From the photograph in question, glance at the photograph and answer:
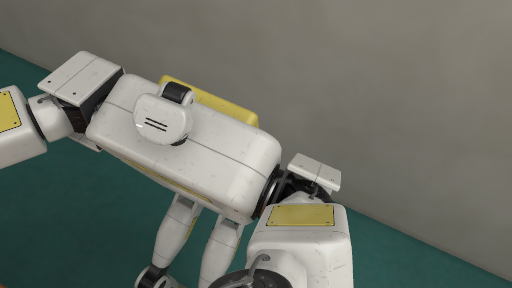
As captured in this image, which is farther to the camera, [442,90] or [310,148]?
[310,148]

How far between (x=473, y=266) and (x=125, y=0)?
2.749m

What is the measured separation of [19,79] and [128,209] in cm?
152.6

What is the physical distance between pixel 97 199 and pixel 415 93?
6.174ft

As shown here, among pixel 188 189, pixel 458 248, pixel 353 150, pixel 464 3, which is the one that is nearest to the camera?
pixel 188 189

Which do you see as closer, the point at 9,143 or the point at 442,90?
the point at 9,143

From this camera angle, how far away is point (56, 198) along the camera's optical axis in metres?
2.068

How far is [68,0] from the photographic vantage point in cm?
229.2

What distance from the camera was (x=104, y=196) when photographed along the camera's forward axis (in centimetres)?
213.5

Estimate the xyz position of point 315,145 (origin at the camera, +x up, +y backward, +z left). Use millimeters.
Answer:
(-9, -2193, -373)

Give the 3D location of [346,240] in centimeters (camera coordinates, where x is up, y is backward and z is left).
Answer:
(-13.5, -48.8, -12.6)

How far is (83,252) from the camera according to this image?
1876mm

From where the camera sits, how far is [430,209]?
2133 mm

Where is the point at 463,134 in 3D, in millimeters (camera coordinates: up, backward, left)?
(48, -1758, -1044)

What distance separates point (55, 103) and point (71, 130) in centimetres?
7.6

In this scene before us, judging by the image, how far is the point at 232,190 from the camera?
666mm

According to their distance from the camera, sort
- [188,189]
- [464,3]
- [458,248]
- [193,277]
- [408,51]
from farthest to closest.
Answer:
[458,248]
[193,277]
[408,51]
[464,3]
[188,189]

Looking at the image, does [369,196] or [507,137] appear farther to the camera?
[369,196]

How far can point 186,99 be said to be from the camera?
615mm

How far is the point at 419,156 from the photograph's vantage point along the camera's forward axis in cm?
193.8

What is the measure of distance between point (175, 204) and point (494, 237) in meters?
1.906

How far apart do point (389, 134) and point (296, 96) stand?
1.831 ft

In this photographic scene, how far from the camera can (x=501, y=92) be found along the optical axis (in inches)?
61.68
